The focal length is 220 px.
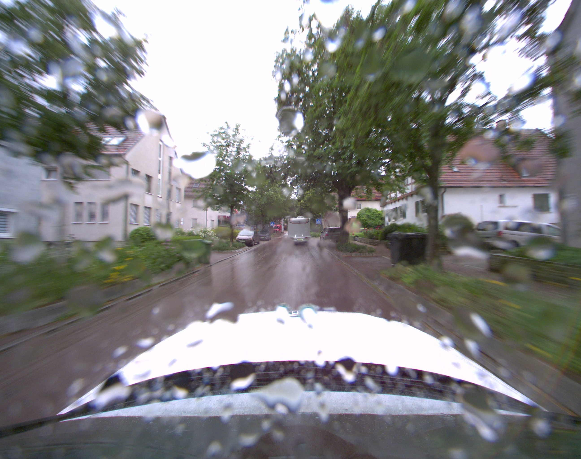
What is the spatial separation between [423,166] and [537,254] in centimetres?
397

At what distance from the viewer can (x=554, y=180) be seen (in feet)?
27.9

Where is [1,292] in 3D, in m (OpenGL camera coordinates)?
(-5.01, -1.08, -3.72)

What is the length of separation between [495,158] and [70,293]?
12259mm

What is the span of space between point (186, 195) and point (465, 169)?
3039cm

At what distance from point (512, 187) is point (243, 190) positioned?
19635 mm

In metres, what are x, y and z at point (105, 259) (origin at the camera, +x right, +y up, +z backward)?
(-5.45, -0.88, -6.25)

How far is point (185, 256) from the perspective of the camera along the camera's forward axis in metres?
8.75

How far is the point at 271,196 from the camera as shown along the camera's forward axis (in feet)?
107

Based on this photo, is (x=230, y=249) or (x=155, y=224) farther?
(x=155, y=224)

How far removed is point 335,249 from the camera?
14.4 metres

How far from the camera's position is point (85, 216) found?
1628 cm

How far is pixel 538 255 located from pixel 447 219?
8215 mm

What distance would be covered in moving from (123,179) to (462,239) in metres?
23.2

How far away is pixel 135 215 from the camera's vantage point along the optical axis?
17.6 metres

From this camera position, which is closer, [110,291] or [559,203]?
[110,291]

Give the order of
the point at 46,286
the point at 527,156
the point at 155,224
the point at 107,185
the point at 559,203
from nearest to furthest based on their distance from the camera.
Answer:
the point at 46,286 < the point at 527,156 < the point at 559,203 < the point at 107,185 < the point at 155,224

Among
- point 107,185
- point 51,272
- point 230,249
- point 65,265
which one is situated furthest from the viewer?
point 107,185

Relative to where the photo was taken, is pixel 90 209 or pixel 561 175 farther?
pixel 90 209

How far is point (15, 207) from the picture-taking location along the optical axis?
9.80m

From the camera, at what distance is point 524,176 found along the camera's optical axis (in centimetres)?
1628

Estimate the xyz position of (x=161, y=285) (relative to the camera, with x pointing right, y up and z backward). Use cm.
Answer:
(-400, -169, -653)

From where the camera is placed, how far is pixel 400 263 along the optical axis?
7062 mm
